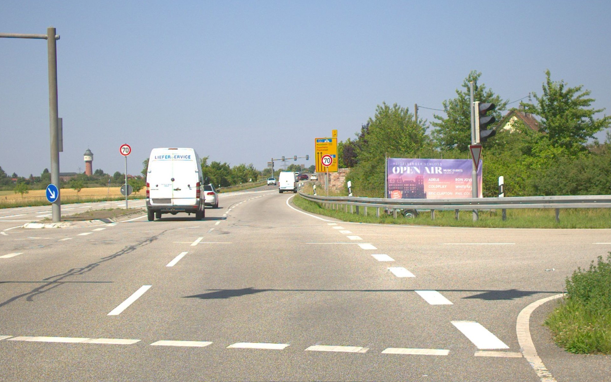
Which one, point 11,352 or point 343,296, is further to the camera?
point 343,296

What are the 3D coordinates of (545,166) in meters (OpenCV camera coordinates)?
(10.20, -1.02, 46.43)

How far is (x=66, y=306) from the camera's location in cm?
1240

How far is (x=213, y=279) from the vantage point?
606 inches

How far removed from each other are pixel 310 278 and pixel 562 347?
6.42 m

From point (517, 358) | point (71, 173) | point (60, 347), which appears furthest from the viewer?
point (71, 173)

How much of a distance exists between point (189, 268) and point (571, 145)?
109 feet

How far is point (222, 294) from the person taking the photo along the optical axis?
13.5m

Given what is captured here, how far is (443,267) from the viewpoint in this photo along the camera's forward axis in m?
16.8

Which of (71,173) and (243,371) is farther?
(71,173)

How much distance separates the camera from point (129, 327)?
10.7 m

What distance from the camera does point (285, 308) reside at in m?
12.0

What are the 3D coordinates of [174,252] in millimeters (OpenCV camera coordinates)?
(-2471, 1159, 20559)

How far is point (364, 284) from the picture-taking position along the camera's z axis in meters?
14.4

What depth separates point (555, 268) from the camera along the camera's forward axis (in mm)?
16434

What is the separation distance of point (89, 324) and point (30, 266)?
736cm

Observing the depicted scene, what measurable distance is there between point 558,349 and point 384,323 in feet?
6.61

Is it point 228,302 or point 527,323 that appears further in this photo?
point 228,302

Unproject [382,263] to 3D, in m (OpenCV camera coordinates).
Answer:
(1.23, 1.15, 17.54)

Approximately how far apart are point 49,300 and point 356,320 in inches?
159

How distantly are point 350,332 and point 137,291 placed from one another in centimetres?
442

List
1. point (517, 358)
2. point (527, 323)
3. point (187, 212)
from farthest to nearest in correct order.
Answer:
point (187, 212) > point (527, 323) > point (517, 358)

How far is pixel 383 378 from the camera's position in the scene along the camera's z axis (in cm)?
796
